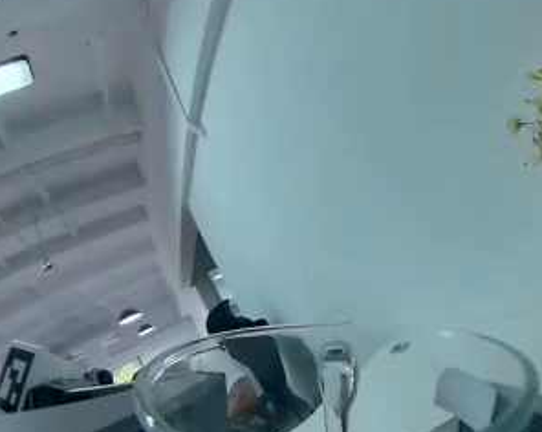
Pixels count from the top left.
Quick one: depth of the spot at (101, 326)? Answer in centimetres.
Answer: Depth: 534.9cm.
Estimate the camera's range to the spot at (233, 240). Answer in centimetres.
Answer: It's about 165.1cm away.
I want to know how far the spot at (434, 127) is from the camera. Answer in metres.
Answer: It's roughly 0.469m from the lens.
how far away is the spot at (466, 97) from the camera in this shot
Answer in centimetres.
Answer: I'd say 39.7cm.
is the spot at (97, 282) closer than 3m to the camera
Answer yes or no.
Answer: no
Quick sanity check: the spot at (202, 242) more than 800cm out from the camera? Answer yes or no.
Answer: no
